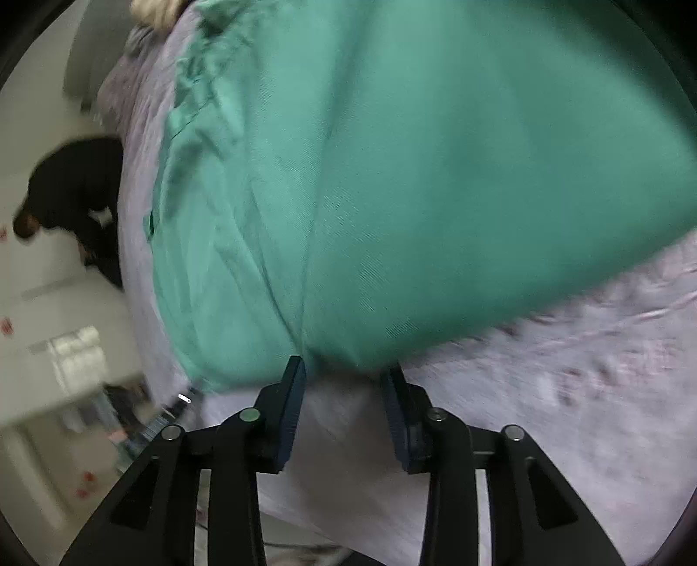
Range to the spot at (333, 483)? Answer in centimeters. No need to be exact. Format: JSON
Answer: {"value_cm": 18}
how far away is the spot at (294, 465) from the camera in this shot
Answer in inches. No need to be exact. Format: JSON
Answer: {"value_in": 8}
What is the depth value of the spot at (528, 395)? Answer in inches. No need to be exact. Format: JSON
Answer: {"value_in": 4}
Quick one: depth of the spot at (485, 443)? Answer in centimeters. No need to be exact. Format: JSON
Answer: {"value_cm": 7}
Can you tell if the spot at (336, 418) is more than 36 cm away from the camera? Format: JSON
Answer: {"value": false}
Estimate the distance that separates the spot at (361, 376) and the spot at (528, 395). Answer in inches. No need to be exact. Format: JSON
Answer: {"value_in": 3}
